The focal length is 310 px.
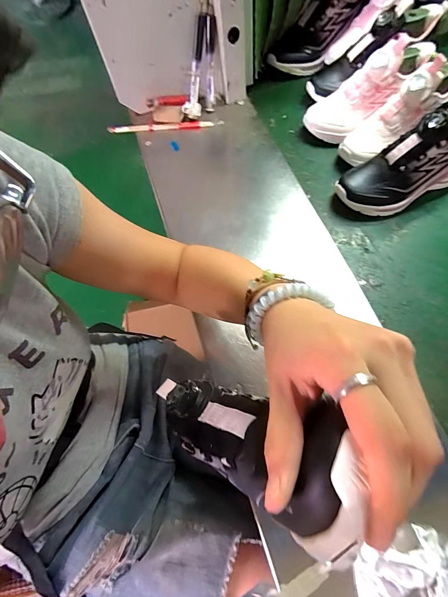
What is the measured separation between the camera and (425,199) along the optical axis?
53.5cm

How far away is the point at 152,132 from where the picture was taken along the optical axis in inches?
24.62

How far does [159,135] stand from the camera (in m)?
0.620

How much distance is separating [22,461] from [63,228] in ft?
0.621

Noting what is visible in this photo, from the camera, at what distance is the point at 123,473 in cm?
38.9

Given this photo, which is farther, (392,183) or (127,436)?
(392,183)

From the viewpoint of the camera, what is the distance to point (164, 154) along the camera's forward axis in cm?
60.8

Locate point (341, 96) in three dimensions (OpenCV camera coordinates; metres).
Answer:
(0.212, -0.355, 0.576)

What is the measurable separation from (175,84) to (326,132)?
29.2 centimetres

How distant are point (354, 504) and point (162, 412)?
14.56 inches

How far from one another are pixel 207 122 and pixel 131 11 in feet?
0.601

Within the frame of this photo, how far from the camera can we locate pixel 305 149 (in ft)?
2.030

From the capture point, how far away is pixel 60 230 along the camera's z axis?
0.775ft

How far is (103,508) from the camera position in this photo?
0.367 meters

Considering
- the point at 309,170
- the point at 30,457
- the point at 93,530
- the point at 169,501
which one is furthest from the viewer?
the point at 309,170

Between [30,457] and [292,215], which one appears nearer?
[30,457]

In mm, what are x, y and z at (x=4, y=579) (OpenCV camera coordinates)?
(-340, 438, 454)

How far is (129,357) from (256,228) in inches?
11.44

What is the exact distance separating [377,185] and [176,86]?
0.406 m

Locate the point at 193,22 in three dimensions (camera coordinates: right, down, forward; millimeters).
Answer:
(-48, -449, 553)

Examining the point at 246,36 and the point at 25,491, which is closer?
the point at 25,491

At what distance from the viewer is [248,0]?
21.57 inches

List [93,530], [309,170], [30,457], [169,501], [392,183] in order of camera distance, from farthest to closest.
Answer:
[309,170] > [392,183] > [169,501] > [93,530] > [30,457]
